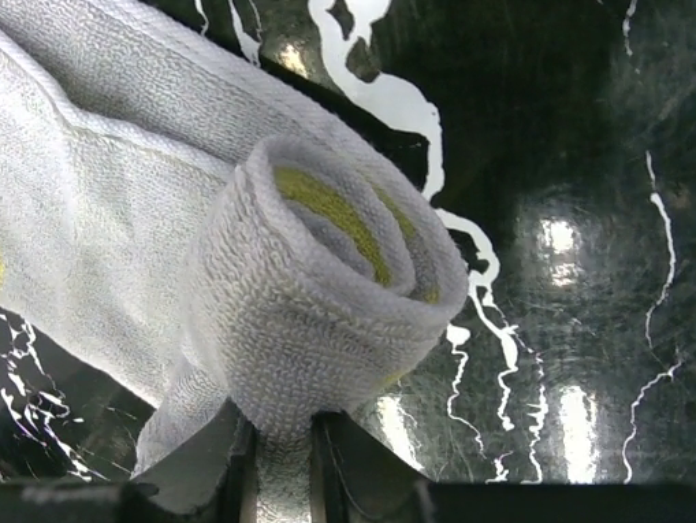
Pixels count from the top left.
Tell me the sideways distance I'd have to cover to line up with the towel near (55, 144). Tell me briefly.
Just about 7.2 cm left.
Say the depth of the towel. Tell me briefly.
About 16.8 cm.
